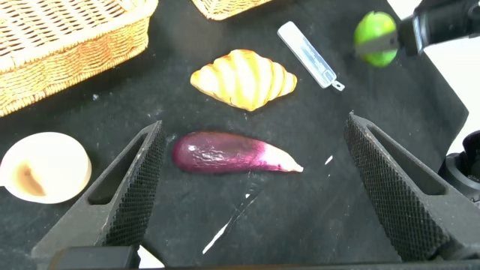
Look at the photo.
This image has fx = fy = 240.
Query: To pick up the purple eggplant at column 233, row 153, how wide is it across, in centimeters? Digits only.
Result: 4.0
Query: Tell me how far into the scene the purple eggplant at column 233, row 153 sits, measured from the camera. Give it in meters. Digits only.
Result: 0.265
